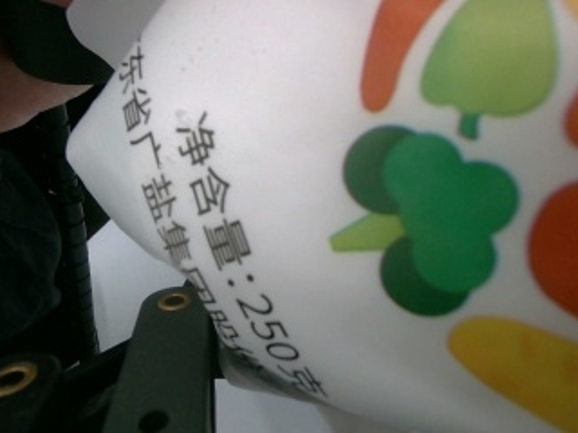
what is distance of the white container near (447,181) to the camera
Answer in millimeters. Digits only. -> 50
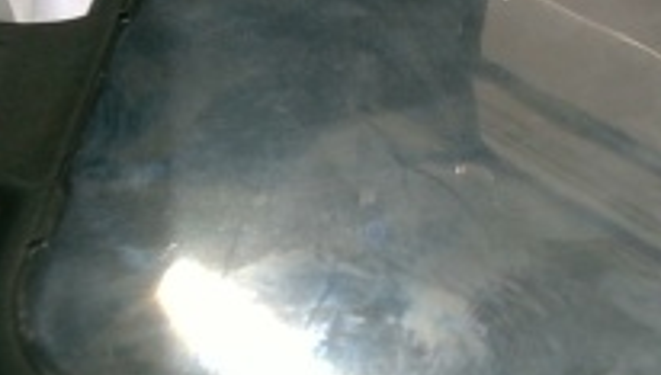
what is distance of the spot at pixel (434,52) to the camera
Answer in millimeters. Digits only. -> 91
